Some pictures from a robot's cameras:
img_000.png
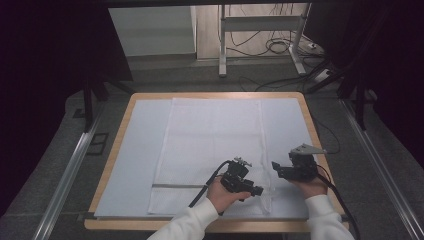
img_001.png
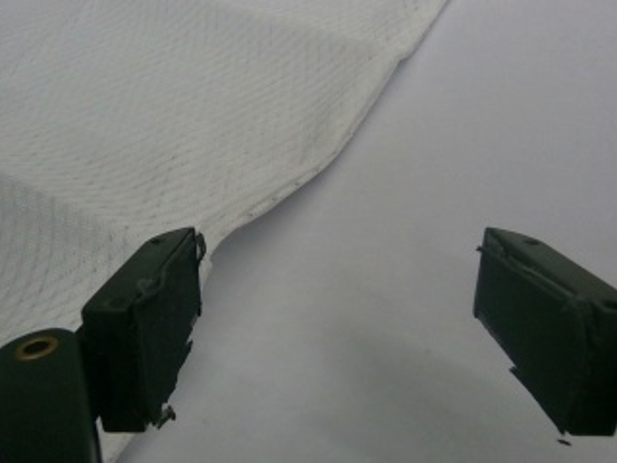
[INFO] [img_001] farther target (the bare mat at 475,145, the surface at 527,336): The bare mat at 475,145
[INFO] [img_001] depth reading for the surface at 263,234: 17.2 centimeters
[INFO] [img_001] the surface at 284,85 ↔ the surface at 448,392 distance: 16.1 centimeters
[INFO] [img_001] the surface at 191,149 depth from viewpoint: 19.6 centimeters
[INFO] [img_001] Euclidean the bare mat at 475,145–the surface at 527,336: 13.3 centimeters
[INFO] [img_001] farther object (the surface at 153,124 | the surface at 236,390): The surface at 153,124
